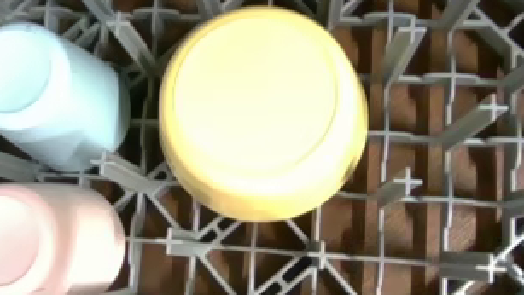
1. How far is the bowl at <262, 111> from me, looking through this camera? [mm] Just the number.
275
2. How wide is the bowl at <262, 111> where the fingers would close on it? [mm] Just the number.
106
